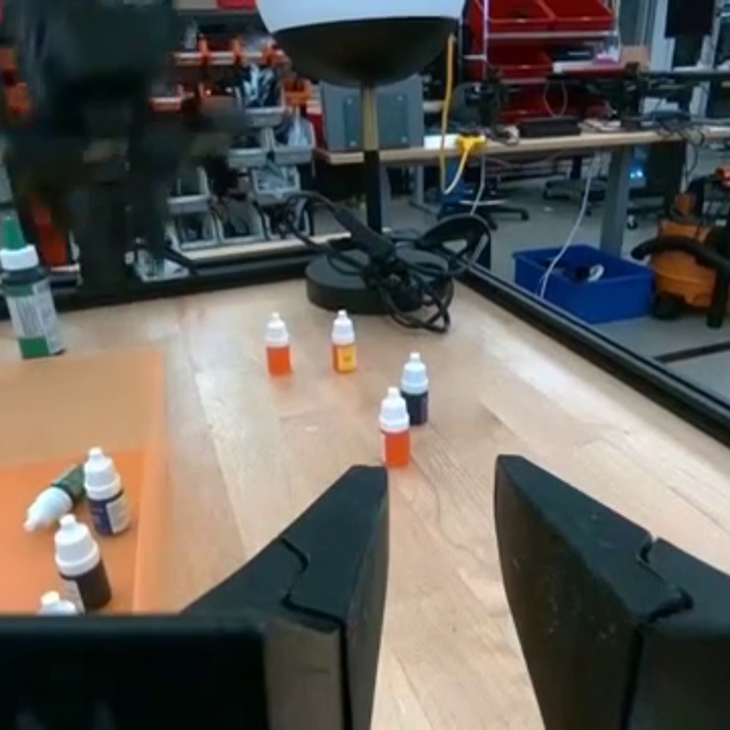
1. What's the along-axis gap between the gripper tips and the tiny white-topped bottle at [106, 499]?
About 7.8 in, forward only.
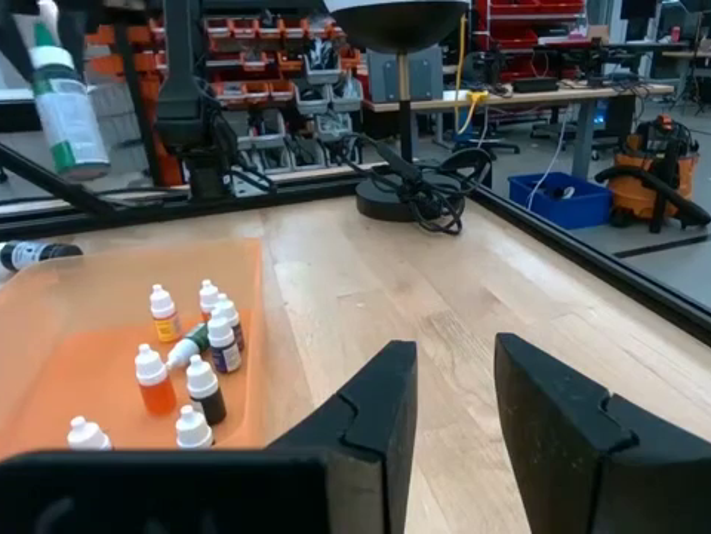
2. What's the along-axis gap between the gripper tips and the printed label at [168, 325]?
About 9.8 in, forward only.
